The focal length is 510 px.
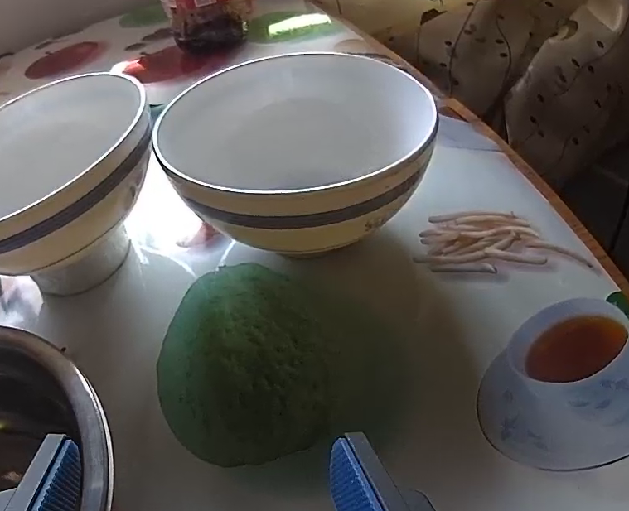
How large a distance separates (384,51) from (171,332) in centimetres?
28.1

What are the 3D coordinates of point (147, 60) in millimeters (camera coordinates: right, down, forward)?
(-138, -175, 409)

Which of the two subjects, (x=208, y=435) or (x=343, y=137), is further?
(x=343, y=137)

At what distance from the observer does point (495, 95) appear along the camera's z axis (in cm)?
47.8

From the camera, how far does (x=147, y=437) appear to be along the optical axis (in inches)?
6.37

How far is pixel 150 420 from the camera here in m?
0.167

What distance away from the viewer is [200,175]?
20.2 centimetres

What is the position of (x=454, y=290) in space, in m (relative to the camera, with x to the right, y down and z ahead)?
(0.057, 0.013, 0.200)

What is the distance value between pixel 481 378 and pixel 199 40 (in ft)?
1.140

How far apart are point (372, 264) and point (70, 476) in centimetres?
14.8

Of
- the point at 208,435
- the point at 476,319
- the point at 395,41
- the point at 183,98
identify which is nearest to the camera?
the point at 208,435

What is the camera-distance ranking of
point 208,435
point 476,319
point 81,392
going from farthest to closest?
point 476,319 > point 208,435 > point 81,392

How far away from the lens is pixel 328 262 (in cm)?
21.5

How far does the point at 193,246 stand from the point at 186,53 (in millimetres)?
252

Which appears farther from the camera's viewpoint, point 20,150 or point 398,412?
point 20,150

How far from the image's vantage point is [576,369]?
16.9cm

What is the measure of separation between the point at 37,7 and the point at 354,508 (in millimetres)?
658

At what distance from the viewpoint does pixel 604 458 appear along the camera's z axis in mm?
145

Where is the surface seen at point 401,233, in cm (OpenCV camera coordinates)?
(3.9, -1.0, 22.4)

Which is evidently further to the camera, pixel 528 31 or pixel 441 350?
pixel 528 31

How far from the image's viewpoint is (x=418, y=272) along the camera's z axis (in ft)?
0.680

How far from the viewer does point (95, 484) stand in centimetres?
11.3

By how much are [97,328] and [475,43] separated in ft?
1.459
